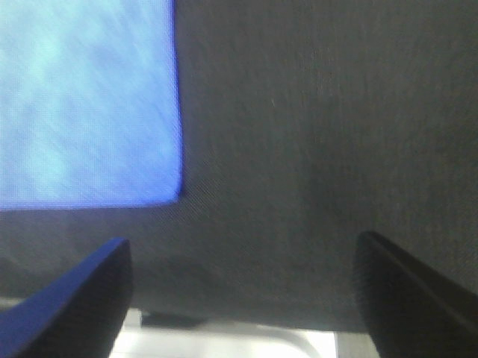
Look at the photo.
**What is the separation between the fingertips and the pale strip near x=225, y=344 in m? Just the number.**
0.194

